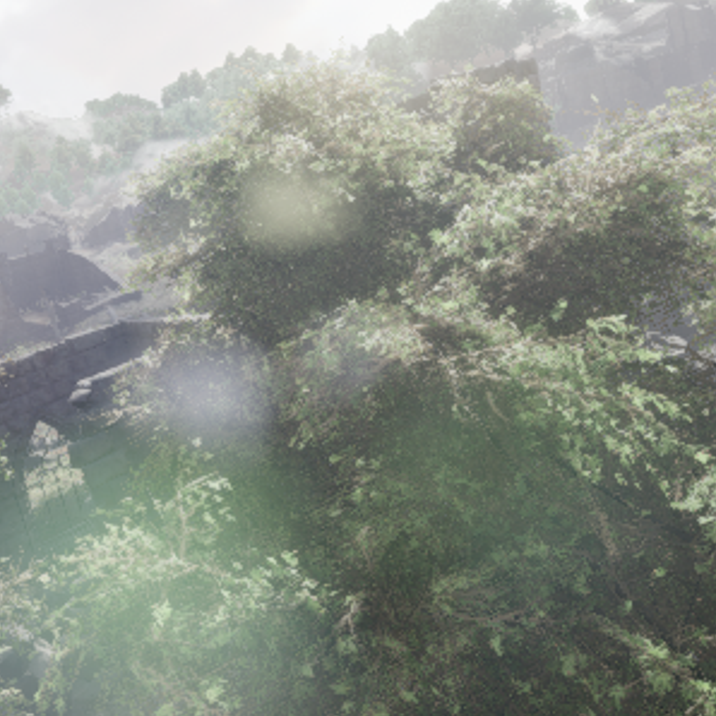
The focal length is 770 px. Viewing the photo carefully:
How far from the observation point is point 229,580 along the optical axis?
3506 mm

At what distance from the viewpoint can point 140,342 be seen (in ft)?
58.7

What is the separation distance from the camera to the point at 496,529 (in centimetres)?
378

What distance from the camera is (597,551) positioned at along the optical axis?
4.03 metres

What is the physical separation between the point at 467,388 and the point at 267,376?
2223mm

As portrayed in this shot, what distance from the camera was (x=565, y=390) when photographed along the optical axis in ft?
12.0

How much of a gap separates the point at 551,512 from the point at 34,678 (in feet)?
36.7

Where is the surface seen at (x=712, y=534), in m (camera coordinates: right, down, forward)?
(1.68, 0.84, 4.14)

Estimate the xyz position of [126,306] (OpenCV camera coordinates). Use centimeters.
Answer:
(-1582, -352, 5010)

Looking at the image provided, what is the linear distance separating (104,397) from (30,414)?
5670mm

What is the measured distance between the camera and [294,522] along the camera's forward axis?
26.3 ft

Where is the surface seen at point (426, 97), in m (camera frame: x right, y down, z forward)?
(1.94, -7.89, 23.00)

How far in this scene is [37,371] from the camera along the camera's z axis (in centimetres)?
1688

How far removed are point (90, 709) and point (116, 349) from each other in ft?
28.6

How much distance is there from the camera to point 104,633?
11.3 ft

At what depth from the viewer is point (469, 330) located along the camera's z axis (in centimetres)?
436

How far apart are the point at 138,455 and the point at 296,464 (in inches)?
207
